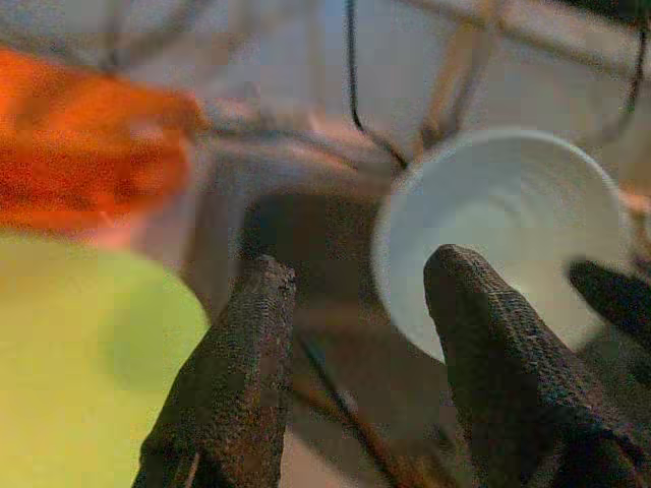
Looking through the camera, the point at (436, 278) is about 96 millimetres away.
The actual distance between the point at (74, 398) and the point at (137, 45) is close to 379 millimetres.
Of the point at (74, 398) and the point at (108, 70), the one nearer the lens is the point at (74, 398).
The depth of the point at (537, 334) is 66 millimetres.
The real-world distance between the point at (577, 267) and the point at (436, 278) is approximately 140 millimetres.
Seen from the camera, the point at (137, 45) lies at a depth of 413 millimetres.
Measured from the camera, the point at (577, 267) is 198 millimetres away.
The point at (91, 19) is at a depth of 395 millimetres.
